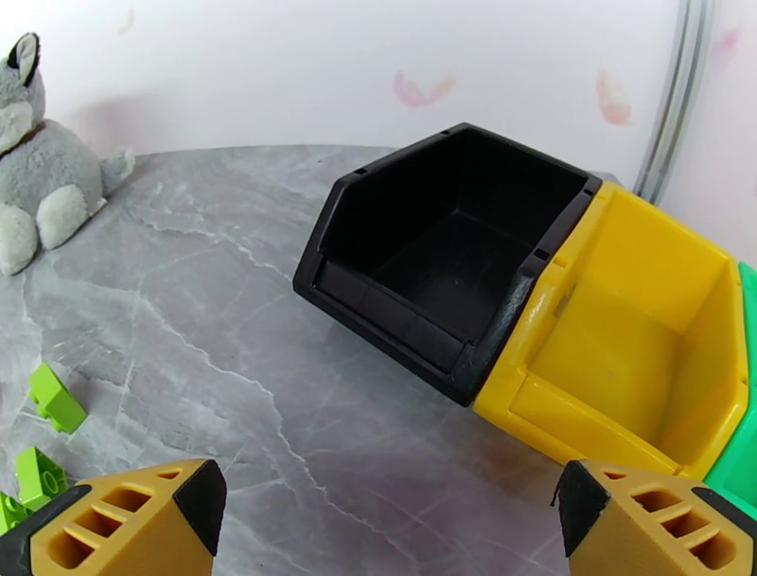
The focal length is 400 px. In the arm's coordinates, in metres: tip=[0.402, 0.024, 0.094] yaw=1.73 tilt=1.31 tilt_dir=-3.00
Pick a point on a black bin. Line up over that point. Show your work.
Black bin: at (455, 251)
Spot straight below the gripper: (383, 548)
Offset right in the picture ≈ 0.054 m
Offset up in the picture ≈ 0.205 m
Picture right, in the arm's axes = (cos(yaw), sin(yaw)) = (cos(1.73), sin(1.73)) = (-0.159, 0.987)
Picture up, in the arm's axes = (-sin(yaw), cos(yaw)) = (-0.987, -0.159)
Move = offset right × picture right + offset up × picture up = 0.054 × (-0.159, 0.987) + 0.205 × (-0.987, -0.159) = (-0.211, 0.021) m
Goal = tip + move = (0.402, 0.024) + (-0.211, 0.021) = (0.191, 0.045) m
Length of the move = √((-0.211)² + 0.021²) = 0.212 m
Lined up before the move (within 0.02 m)? 0.212 ≥ 0.02, so no
